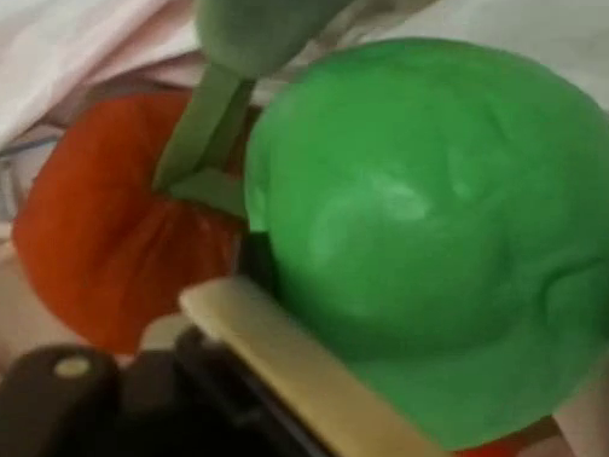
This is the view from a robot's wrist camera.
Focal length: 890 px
**Question:** Work out how much farther the spot at (123, 97) lies from the camera than the spot at (605, 0) does. Report lengths in cm.
**Answer:** 6.2 cm

**Question:** How far is the spot at (1, 433) from me, looking through this camera (cm)?
**Answer:** 9.9 cm

**Question:** Looking at this photo, what's the depth of the spot at (532, 97) (cm)?
**Answer:** 14.8 cm

**Question:** From the camera, how far is the spot at (487, 125) (cm)?
**Answer:** 14.1 cm

**Question:** Which object has the greater depth, the spot at (534, 259) or the spot at (180, 108)?
**Answer:** the spot at (180, 108)

**Question:** Measure how far the spot at (487, 125) and the spot at (1, 433) are from each other. Report lengths in cm.
**Answer:** 8.5 cm

